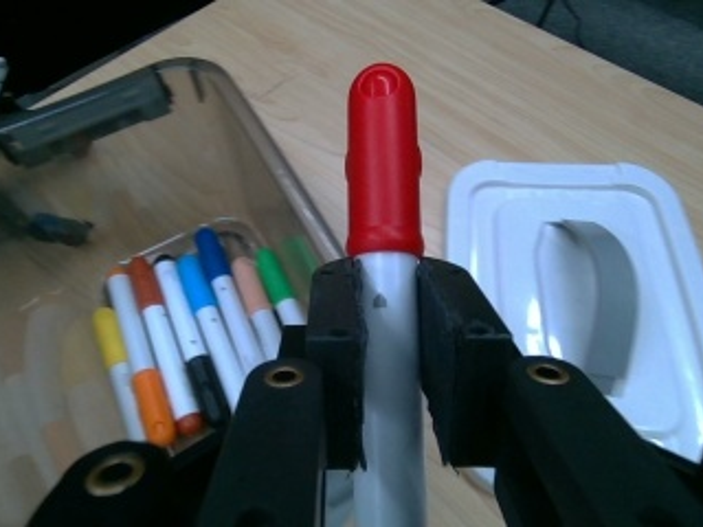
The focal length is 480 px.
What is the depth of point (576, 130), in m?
0.40
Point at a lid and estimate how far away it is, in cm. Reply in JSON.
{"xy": [594, 319], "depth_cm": 27.3}
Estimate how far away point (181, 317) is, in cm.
31.1
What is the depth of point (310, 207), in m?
0.22
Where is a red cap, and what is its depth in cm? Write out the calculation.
Location: (385, 159)
Edges: (345, 161), (420, 159)
Apparent size = √((420 - 345)² + (161 - 159)²) = 75 px
Real size ≈ 1.9 cm
Depth = focal length × real size / apparent size = 480 × 1.9 / 75 = 12.2 cm
